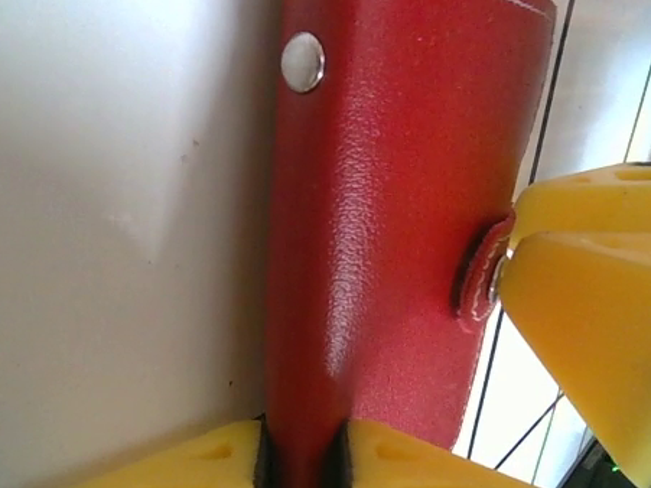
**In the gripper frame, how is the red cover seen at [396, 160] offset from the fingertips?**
right: 0.5in, up: 1.9in, forward: 0.3in

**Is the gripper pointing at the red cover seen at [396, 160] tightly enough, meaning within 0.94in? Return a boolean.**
false

